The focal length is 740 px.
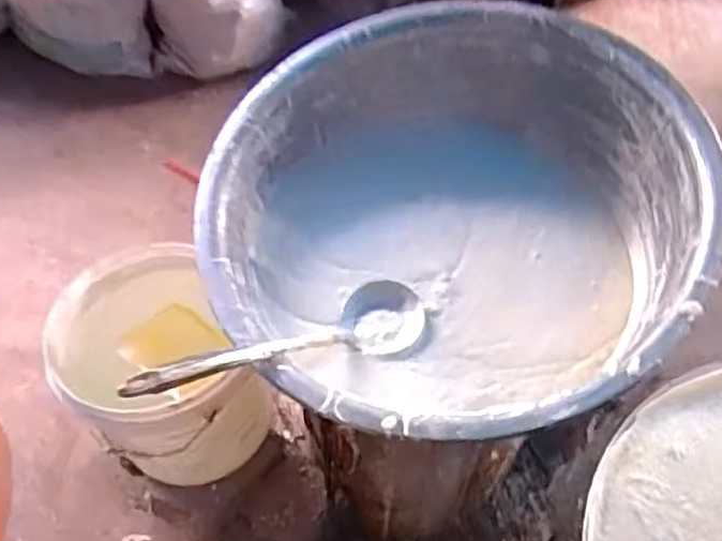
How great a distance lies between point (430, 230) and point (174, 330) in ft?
1.271

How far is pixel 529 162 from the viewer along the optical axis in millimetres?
969

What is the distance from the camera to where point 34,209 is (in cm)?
178.9

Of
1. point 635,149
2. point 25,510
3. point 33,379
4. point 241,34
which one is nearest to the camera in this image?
point 635,149

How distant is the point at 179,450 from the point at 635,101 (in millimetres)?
700

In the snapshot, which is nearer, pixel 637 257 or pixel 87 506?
pixel 637 257

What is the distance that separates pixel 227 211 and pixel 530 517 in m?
0.725

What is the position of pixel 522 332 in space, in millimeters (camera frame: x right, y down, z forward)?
(180, 69, 813)

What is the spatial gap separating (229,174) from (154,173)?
0.999 m

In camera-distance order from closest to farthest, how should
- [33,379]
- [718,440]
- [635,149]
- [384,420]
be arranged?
[718,440], [384,420], [635,149], [33,379]

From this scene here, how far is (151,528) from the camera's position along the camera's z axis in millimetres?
1295

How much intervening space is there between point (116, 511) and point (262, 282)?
2.258ft

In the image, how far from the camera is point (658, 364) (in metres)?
0.646

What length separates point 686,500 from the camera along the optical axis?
0.474 meters

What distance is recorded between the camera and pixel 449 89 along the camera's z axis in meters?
0.956

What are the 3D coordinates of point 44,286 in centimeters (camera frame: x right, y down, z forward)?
(-67.9, 3.6, 163.8)

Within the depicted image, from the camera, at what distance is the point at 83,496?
1.314 meters

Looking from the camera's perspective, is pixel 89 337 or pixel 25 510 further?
pixel 25 510

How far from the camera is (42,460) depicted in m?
1.340

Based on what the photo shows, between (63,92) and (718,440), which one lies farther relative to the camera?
(63,92)

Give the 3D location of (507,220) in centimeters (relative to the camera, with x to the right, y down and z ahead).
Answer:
(17.8, -6.1, 89.3)

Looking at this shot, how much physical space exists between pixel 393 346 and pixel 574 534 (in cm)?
36.7

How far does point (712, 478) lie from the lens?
48.5 cm
